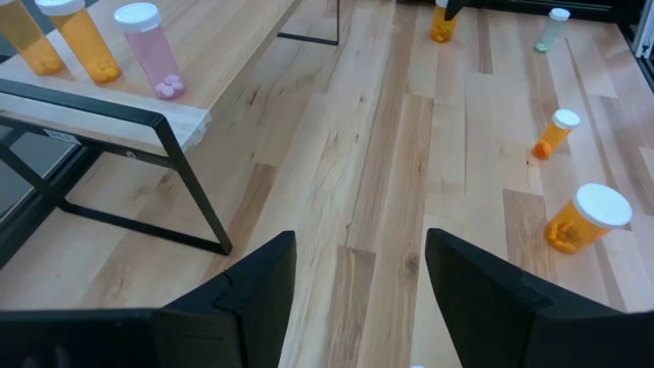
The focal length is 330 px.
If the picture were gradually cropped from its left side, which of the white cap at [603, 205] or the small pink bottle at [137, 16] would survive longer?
The white cap.
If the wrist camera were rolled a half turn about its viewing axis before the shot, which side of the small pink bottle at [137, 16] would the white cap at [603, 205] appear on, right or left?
Left.
